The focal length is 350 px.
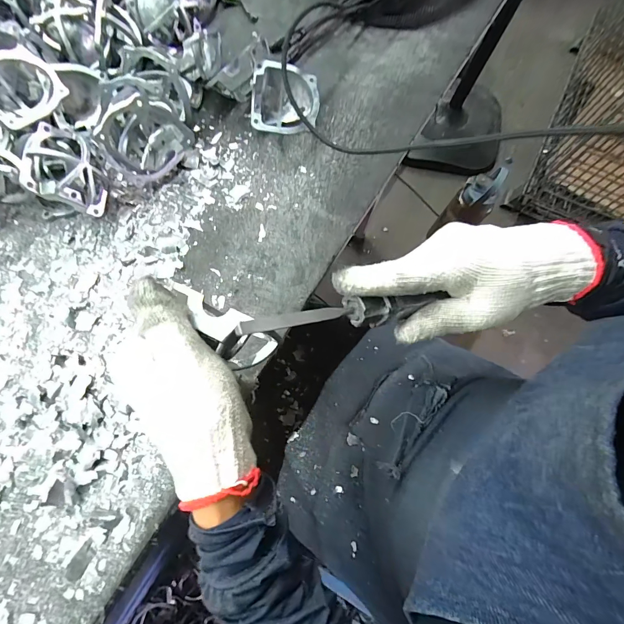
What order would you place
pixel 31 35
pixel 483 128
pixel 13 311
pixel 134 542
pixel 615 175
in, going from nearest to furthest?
1. pixel 134 542
2. pixel 13 311
3. pixel 31 35
4. pixel 615 175
5. pixel 483 128

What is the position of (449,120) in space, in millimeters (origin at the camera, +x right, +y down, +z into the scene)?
(513, -728, 1451)

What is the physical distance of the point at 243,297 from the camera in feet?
1.25

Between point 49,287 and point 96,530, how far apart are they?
257mm

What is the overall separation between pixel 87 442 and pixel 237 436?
205mm

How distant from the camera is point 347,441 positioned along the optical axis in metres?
0.41

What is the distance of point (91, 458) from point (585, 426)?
0.37m

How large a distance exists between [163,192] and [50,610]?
436 mm

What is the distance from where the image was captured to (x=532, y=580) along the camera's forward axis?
0.17 metres

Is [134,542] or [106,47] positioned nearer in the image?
[134,542]

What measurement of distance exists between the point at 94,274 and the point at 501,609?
433mm

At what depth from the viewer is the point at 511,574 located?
6.84 inches

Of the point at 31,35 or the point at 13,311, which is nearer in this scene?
the point at 13,311

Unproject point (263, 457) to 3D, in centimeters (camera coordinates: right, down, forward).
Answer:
(-6.9, 20.2, 46.8)

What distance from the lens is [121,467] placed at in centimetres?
31.3

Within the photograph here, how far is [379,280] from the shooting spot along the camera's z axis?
10.08 inches

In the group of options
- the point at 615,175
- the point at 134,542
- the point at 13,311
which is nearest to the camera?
the point at 134,542

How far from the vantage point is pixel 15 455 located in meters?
0.31

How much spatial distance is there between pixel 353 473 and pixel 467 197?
95.6 cm

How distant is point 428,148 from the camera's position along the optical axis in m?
1.43

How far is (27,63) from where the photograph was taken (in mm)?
362

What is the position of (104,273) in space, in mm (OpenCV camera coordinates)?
(-235, -42, 376)

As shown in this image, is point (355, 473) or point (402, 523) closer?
point (402, 523)
